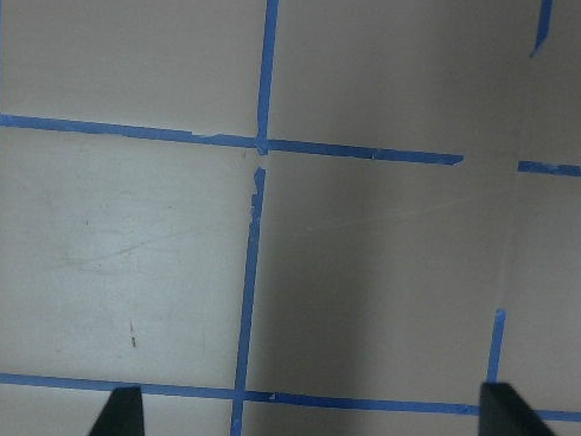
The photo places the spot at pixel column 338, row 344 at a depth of 53 cm.
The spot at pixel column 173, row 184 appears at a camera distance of 49 cm.
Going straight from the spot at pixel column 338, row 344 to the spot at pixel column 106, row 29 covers 35 cm.
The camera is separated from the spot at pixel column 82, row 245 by 49 cm.
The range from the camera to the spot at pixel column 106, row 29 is 47 cm.
